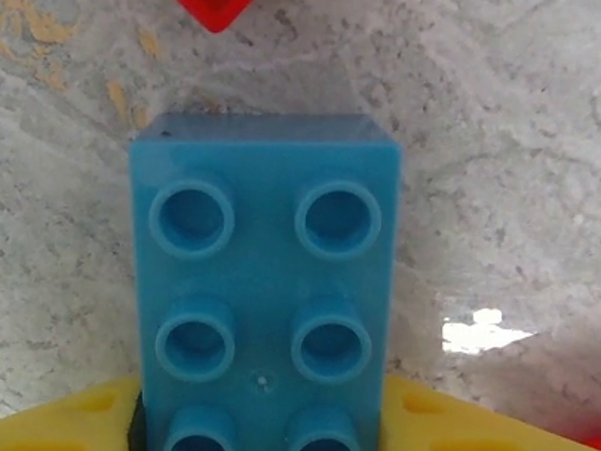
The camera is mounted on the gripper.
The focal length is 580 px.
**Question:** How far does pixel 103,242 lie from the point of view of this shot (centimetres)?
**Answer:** approx. 8.8 centimetres

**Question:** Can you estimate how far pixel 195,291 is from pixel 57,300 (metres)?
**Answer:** approx. 0.035 metres

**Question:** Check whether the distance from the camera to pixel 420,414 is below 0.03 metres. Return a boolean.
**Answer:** false

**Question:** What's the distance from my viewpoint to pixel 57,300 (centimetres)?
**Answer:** approx. 9.1 centimetres

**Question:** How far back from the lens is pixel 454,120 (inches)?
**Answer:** approx. 3.4 inches

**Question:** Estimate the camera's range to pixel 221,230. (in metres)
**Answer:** approx. 0.064 metres

